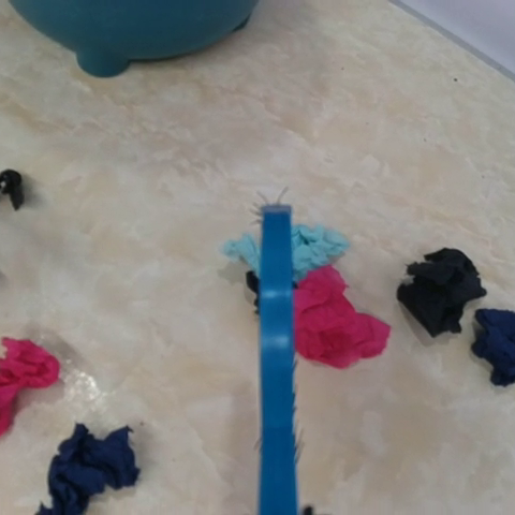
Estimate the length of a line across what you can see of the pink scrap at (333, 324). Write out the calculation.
True size ≈ 3.8 cm
Opposite edges: (301, 355), (352, 306)
Size in the image = sqrt((352 - 301)^2 + (355 - 306)^2) = 71 px
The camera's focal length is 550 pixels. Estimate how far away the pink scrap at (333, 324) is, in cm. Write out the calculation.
Depth = focal length * true size / size in the image = 550 * 3.8 / 71 = 29.4 cm
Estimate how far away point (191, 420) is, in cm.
26.5
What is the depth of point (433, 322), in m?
0.31
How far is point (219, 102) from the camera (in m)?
0.37
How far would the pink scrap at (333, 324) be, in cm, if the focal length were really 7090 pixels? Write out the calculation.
Depth = focal length * true size / size in the image = 7090 * 3.8 / 71 = 379.5 cm
